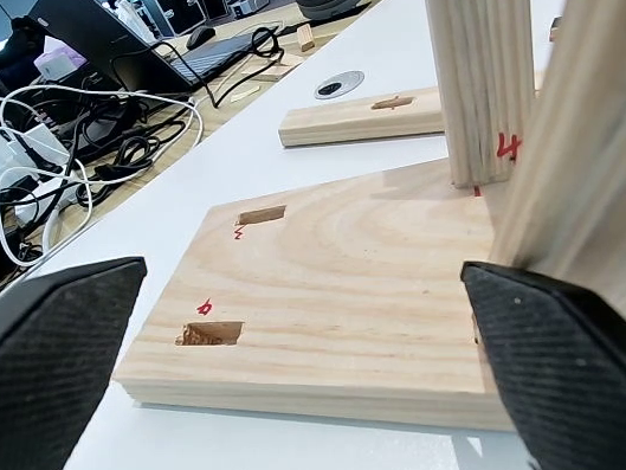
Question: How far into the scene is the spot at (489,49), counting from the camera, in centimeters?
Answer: Roughly 15.7 cm

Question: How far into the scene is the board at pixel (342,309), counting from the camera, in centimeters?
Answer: Roughly 15.3 cm

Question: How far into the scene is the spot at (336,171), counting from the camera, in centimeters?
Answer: Roughly 29.2 cm

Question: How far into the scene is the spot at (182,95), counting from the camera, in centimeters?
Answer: Roughly 68.8 cm

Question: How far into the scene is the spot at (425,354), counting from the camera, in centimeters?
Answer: Roughly 12.6 cm

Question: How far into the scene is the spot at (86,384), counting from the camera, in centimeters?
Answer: Roughly 6.7 cm

